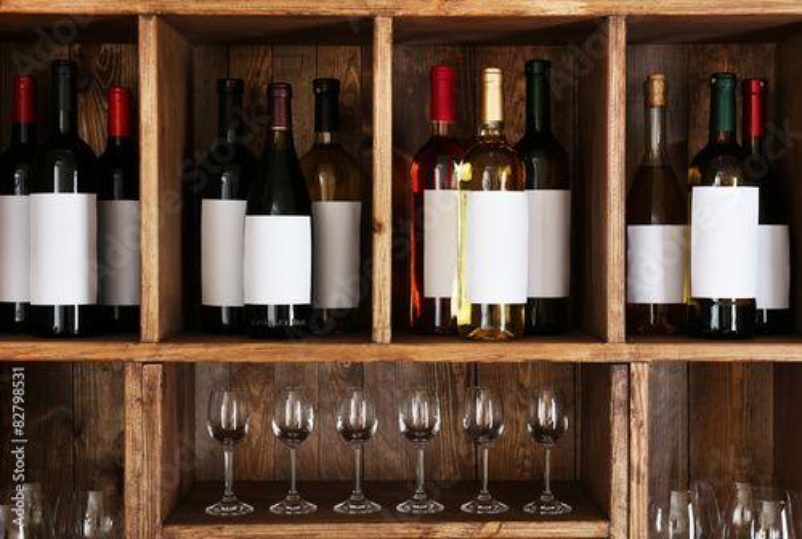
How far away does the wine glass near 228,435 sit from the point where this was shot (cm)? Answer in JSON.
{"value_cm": 155.6}

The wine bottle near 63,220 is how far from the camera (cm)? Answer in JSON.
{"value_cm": 150.6}

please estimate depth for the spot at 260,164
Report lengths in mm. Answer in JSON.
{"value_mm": 1636}

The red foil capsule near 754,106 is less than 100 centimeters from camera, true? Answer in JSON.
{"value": false}

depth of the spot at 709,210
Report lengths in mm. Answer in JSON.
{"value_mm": 1516}

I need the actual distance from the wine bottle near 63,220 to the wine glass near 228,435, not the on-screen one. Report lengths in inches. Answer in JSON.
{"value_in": 12.4}

